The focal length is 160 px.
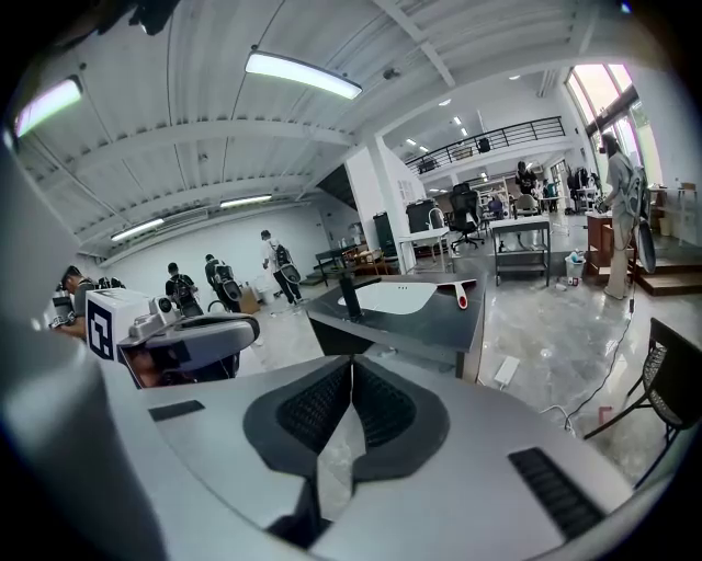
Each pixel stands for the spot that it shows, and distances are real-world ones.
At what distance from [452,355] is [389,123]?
3.111 meters

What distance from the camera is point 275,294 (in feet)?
14.923

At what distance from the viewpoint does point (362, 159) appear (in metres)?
3.294

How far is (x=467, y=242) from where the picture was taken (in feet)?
8.996

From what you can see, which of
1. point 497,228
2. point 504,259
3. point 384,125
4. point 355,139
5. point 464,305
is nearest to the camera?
point 464,305

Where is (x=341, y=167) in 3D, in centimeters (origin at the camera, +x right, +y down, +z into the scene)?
(-25.8, -252.7, 345.5)

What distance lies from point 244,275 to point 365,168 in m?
4.156

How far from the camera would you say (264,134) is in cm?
164.3

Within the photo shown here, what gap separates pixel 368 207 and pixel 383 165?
42.55 inches

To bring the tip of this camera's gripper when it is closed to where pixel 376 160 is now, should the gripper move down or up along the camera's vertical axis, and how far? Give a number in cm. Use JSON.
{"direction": "up", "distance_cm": 199.7}

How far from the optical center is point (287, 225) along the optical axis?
4856 mm

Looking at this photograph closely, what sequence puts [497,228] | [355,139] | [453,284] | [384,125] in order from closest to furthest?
[453,284] < [497,228] < [384,125] < [355,139]

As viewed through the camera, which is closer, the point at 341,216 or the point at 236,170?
the point at 236,170

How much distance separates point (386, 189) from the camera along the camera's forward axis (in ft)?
8.380

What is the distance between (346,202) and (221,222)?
3.573 m

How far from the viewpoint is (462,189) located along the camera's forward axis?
2.285m

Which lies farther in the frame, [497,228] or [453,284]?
[497,228]

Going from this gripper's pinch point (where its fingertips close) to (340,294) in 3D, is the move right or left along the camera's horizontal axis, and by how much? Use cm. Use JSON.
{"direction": "left", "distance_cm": 6.1}

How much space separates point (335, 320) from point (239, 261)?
4.588 meters

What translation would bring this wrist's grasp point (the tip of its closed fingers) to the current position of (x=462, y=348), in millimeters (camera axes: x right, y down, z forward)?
(247, 107, 203)

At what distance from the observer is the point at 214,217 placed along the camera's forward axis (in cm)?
349.3

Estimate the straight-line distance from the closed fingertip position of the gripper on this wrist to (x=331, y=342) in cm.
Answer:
87.2

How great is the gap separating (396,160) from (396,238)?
3.041 m

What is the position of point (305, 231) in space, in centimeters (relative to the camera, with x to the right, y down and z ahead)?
(-153.4, -143.6, 519.2)

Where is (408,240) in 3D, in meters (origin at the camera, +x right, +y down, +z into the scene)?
(0.844, -0.537, 2.419)

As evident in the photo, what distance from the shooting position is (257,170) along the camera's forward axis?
2.733m

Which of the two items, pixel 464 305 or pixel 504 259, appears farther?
pixel 504 259
